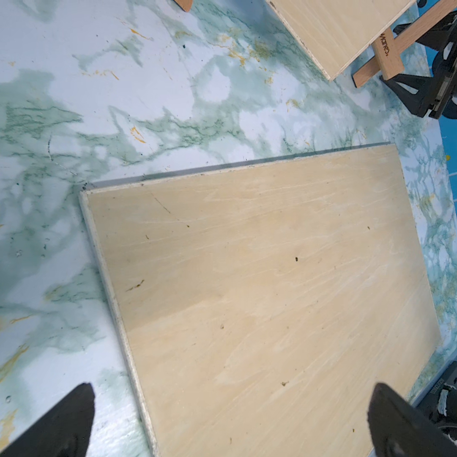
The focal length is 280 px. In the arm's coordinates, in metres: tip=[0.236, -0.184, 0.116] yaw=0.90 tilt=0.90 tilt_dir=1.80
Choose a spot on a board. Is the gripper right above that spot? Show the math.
Board: at (264, 272)
Spot straight below the gripper: (126, 355)
Offset right in the picture ≈ 0.116 m
Offset up in the picture ≈ 0.051 m
Picture right, in the arm's axes = (cos(yaw), sin(yaw)) = (cos(0.90), sin(0.90)) = (0.622, 0.783)
Picture up, in the arm's axes = (-sin(yaw), cos(yaw)) = (-0.783, 0.622)
Move = offset right · picture right + offset up · picture up = 0.116 · (0.622, 0.783) + 0.051 · (-0.783, 0.622) = (0.032, 0.123) m
New position = tip + move = (0.236, -0.184) + (0.032, 0.123) = (0.268, -0.061) m
Distance to move = √(0.032² + 0.123²) = 0.127 m
Lined up (within 0.02 m)? 0.127 ≥ 0.02, so no
